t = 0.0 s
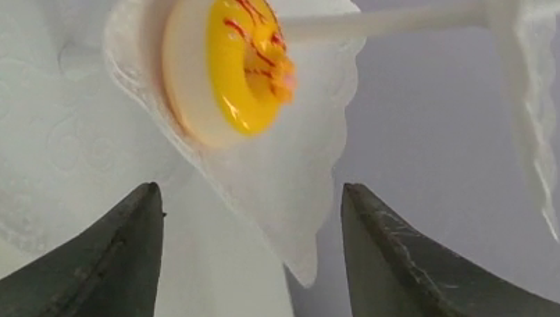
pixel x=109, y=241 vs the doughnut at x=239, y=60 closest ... pixel x=109, y=241
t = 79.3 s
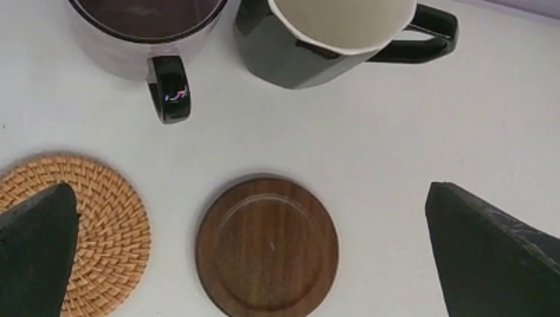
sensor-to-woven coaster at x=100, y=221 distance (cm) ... 35
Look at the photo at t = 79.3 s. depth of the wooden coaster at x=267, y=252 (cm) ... 37
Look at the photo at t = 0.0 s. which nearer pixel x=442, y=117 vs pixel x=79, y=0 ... pixel x=79, y=0
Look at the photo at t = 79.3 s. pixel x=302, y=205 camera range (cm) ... 38
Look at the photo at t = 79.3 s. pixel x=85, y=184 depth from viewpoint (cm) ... 35
